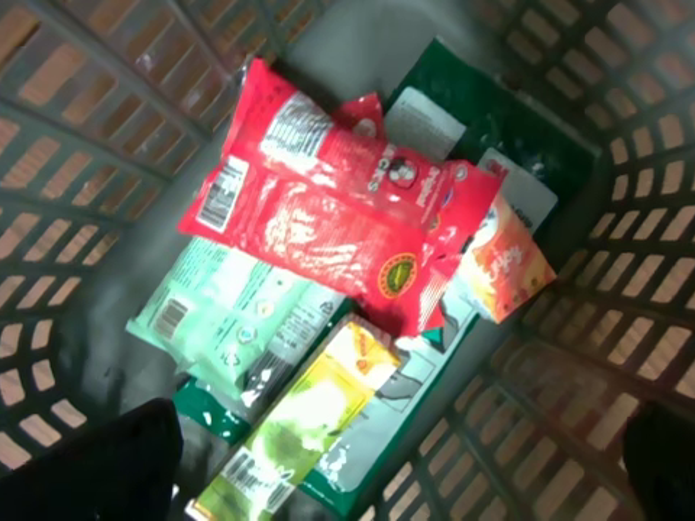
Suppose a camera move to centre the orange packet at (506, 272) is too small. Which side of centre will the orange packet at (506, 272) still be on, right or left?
Right.

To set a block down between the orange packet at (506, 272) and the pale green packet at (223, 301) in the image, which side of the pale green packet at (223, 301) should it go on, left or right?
Right.

